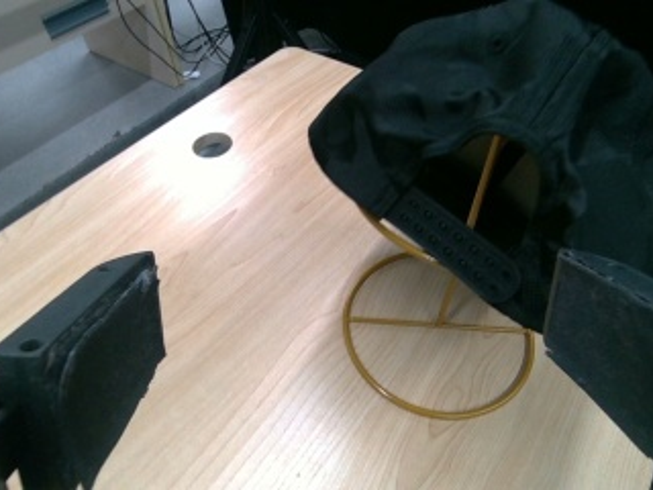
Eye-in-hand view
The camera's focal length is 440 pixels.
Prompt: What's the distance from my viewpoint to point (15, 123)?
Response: I'd say 153.9 cm.

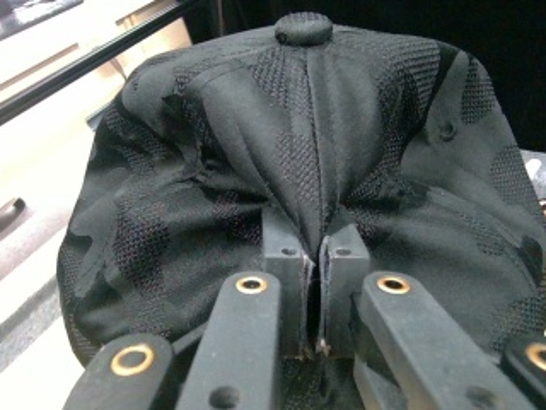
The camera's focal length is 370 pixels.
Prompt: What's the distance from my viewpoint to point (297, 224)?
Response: I'd say 9.4 cm.

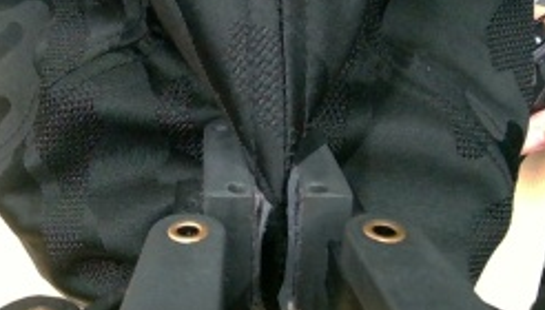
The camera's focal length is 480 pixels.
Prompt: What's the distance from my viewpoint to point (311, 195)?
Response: I'd say 8.4 cm.

